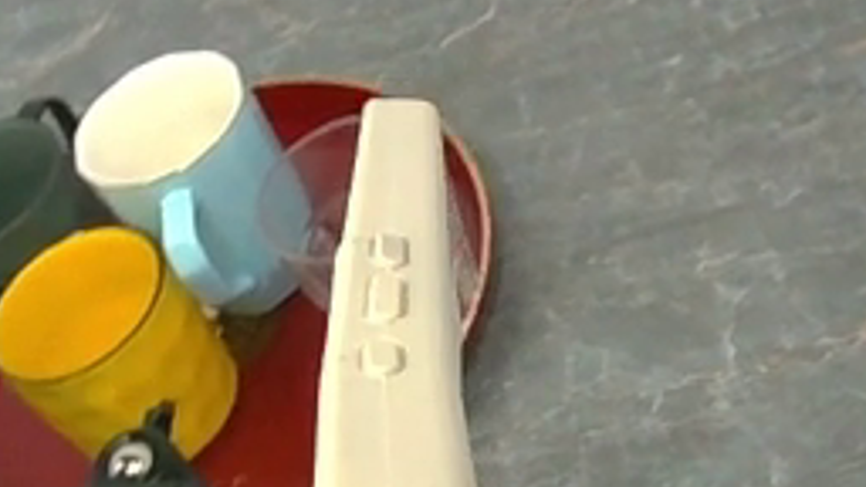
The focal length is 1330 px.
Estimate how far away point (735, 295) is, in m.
0.574
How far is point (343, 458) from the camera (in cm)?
10.5
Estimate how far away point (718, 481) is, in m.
0.525
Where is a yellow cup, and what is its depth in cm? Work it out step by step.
Position in the image: (103, 339)
Endpoints: (34, 260), (200, 447)
Size in pixels = √((200 - 34)² + (447 - 260)²) = 250 px
Actual size ≈ 11.4 cm
Depth = focal length × actual size / size in pixels = 1330 × 11.4 / 250 = 60.6 cm
